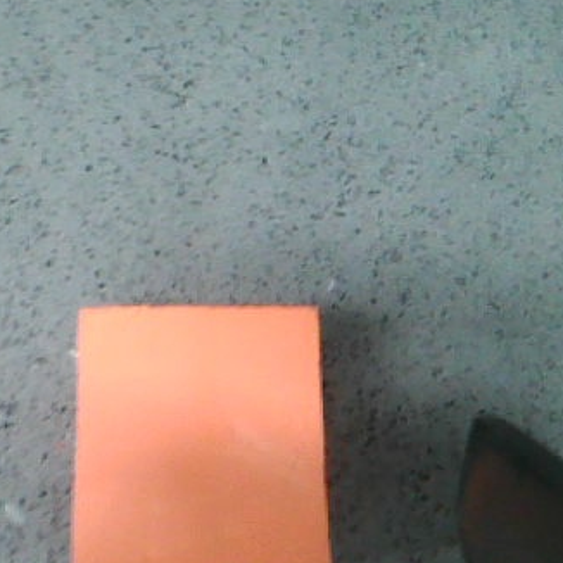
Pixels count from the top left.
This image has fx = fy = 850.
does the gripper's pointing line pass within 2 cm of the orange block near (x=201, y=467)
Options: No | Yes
No
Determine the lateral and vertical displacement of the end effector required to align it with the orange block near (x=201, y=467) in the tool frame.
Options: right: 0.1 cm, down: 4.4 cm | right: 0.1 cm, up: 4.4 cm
right: 0.1 cm, down: 4.4 cm
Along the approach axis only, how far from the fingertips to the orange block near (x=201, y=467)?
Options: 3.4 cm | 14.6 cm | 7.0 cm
7.0 cm
